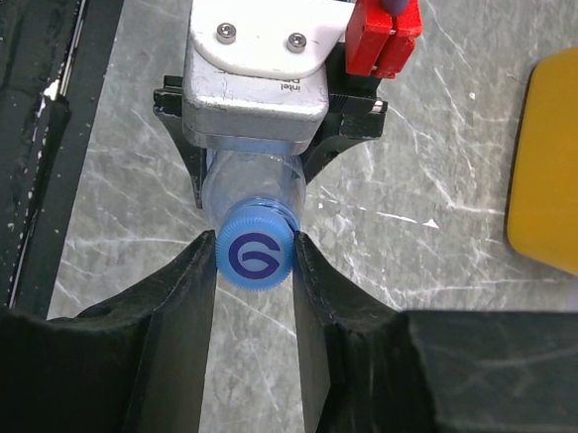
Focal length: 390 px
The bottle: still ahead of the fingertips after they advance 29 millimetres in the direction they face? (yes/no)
no

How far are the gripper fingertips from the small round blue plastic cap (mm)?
approximately 8 millimetres

